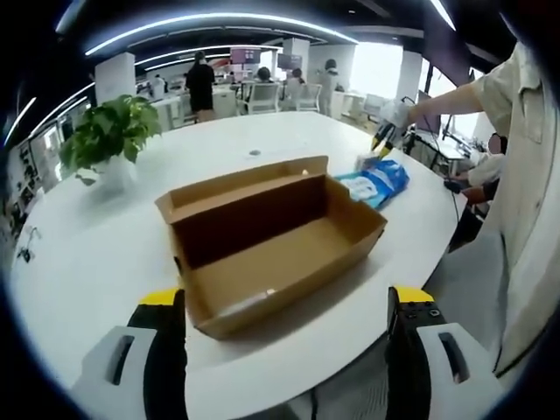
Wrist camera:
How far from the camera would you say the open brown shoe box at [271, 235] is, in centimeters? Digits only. 33.7
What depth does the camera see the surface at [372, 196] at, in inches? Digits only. 15.9
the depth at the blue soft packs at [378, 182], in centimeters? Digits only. 45.0
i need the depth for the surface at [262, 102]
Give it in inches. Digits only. 97.4
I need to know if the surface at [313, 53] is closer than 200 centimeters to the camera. no
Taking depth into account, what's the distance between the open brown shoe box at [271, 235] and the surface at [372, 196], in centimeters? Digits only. 25.2
